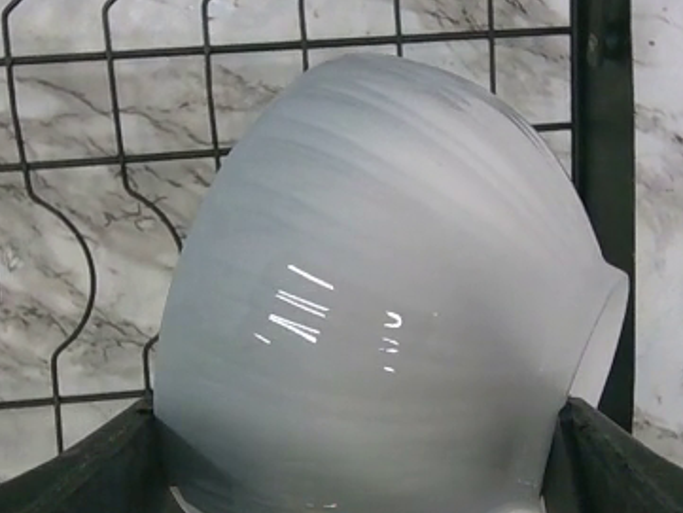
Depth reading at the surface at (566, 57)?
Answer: I'd estimate 309 millimeters.
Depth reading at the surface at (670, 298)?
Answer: I'd estimate 321 millimeters.
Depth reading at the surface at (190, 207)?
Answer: I'd estimate 311 millimeters.
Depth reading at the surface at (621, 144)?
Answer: I'd estimate 251 millimeters.
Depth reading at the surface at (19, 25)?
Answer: I'd estimate 303 millimeters.
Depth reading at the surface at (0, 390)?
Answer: I'd estimate 316 millimeters.
